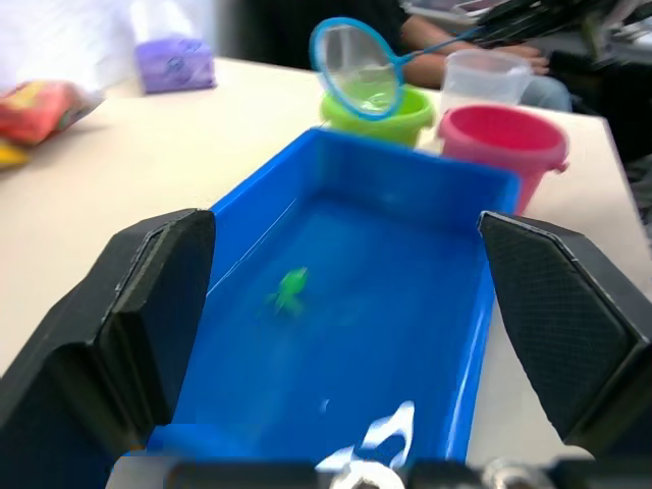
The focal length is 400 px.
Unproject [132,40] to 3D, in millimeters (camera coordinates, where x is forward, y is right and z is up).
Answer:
(724, -346, 372)

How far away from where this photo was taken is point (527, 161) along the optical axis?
1.109 ft

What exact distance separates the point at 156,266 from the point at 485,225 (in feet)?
0.241

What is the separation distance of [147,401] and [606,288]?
0.076 metres

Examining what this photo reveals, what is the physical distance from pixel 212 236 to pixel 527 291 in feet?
0.226

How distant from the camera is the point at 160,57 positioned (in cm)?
63.0

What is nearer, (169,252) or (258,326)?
(169,252)

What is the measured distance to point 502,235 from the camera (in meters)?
0.088

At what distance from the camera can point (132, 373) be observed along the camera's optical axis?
0.062 m

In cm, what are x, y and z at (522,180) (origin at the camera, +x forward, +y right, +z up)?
(35.3, 17.6, 5.6)

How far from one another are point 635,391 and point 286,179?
0.314m

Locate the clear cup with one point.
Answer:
(487, 76)

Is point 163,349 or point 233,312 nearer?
point 163,349

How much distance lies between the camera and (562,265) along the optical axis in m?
0.067

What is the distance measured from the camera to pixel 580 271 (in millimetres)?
64

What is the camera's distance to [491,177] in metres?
0.346

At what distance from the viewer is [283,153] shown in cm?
34.1

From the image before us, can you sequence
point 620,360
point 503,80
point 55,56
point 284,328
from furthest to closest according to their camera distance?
point 55,56 → point 503,80 → point 284,328 → point 620,360
